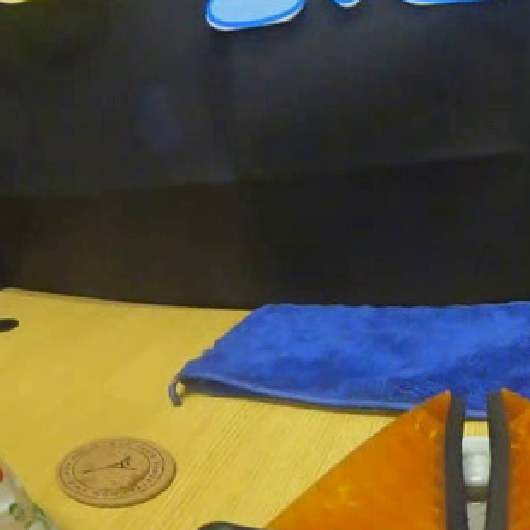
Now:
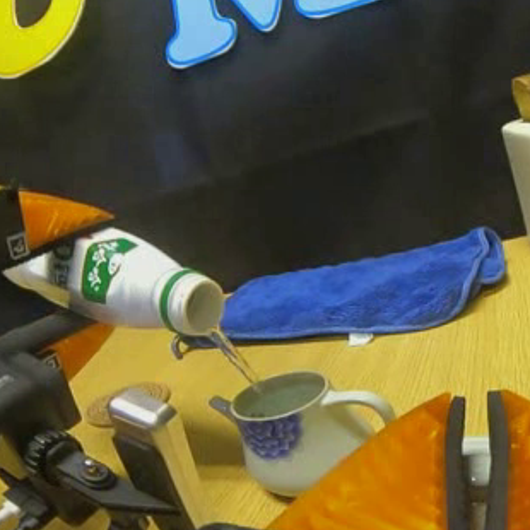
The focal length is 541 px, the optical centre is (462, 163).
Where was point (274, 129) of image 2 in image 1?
[329, 128]
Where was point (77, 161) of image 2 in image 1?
[65, 119]
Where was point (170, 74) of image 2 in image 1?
[207, 34]
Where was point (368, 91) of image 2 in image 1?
[457, 104]
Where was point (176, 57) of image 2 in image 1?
[220, 15]
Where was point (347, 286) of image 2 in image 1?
[412, 347]
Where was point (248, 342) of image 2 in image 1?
[279, 401]
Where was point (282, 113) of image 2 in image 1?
[344, 111]
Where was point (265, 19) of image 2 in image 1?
out of view
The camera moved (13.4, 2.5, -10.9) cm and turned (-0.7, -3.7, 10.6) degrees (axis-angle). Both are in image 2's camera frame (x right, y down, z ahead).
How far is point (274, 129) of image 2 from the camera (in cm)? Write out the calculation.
In image 1: (329, 128)
Lens distortion: too large to triangulate
Depth by eye ≈ 66.8 cm
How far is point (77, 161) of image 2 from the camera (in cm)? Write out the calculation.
In image 1: (65, 119)
Lens distortion: too large to triangulate
Depth by eye ≈ 68.1 cm
